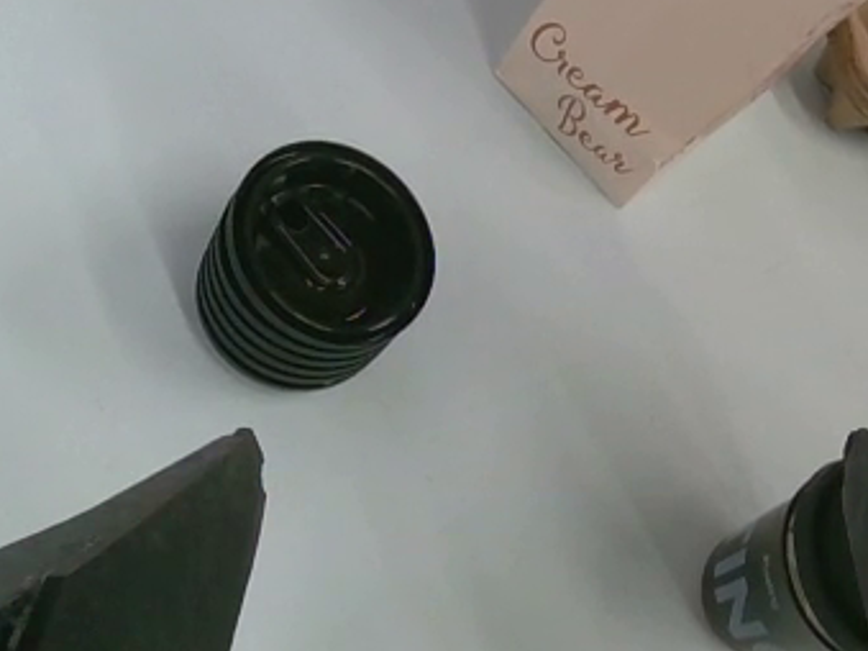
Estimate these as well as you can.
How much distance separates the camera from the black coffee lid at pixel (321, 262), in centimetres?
42.2 cm
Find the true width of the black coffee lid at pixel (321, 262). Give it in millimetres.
87 mm
